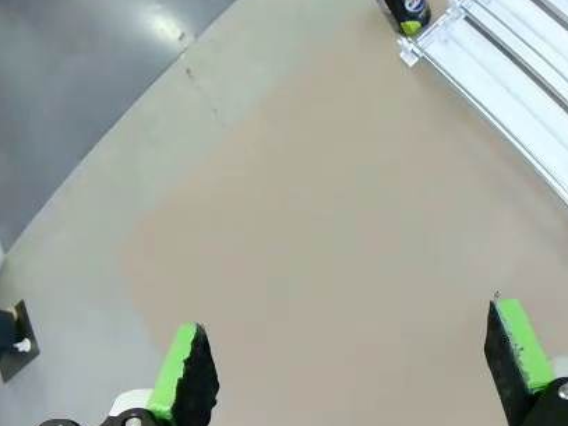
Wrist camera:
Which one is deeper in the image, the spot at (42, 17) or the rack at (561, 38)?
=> The spot at (42, 17) is deeper.
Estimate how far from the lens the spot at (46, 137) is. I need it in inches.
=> I'd estimate 87.9 in.
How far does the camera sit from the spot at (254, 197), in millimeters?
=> It's roughly 626 mm from the lens.
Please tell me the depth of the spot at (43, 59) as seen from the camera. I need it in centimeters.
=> Looks like 238.0 cm.
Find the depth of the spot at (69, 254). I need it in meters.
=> Depth: 2.004 m.
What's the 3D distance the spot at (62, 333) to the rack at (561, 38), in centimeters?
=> About 204.9 cm, straight-line.
